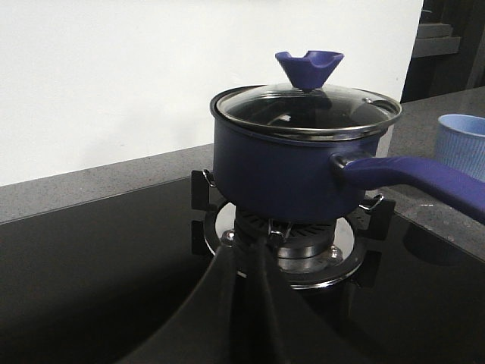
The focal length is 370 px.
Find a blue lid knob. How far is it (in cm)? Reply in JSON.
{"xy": [308, 67], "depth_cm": 29.9}
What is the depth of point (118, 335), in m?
0.293
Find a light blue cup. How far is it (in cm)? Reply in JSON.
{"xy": [463, 144], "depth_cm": 46.3}
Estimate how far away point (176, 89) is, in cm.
55.7
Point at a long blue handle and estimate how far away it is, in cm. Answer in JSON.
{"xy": [425, 179], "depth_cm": 22.7}
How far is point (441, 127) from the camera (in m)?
0.492
